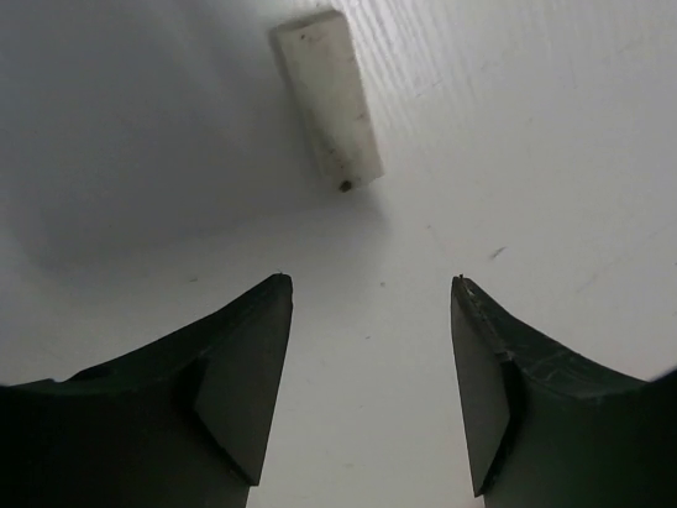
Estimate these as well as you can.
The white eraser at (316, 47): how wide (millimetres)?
about 20mm
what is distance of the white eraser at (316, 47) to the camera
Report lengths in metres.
about 0.140m
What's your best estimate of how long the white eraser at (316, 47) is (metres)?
about 0.055m
